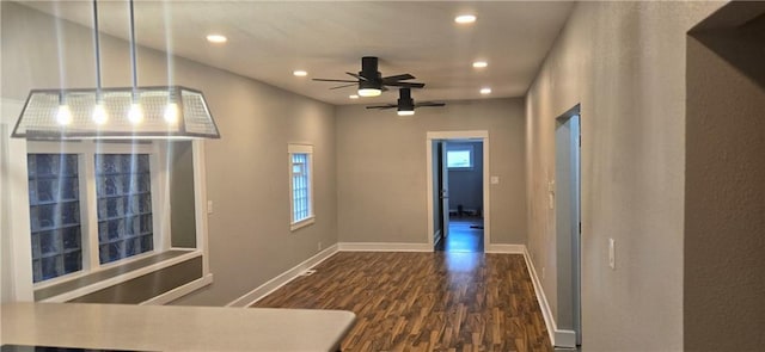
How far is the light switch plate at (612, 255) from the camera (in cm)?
211.7
